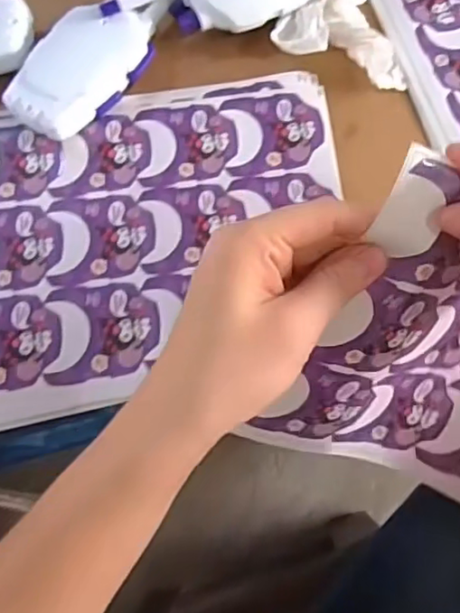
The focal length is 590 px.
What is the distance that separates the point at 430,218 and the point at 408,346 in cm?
8.5

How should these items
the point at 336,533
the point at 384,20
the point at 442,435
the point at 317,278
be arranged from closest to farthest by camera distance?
the point at 317,278 → the point at 442,435 → the point at 384,20 → the point at 336,533

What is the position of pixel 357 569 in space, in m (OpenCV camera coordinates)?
(0.101, 0.197, 0.491)

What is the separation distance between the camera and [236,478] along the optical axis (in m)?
0.784

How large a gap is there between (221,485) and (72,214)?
1.603ft

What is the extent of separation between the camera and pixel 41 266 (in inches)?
15.46

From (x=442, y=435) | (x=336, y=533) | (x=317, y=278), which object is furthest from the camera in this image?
(x=336, y=533)

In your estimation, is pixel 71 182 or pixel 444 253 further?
pixel 71 182

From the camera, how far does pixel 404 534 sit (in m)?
0.458

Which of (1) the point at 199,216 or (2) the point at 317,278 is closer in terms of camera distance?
(2) the point at 317,278

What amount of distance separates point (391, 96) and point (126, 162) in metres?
0.194

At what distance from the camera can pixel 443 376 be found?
348mm

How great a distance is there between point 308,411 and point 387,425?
0.204ft

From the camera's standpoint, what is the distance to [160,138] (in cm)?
40.2

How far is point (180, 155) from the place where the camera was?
15.70 inches

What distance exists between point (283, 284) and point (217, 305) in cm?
3.6

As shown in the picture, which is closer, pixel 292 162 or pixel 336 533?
pixel 292 162

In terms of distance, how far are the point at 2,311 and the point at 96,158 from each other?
116 millimetres

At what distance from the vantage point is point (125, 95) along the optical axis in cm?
41.1

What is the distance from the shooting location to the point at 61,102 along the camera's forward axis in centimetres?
37.7

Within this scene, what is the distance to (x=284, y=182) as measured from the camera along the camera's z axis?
38.8 cm

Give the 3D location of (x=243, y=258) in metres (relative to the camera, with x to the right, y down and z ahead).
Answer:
(0.006, -0.020, 0.231)

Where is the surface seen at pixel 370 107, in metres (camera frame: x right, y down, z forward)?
(0.100, -0.143, 0.394)
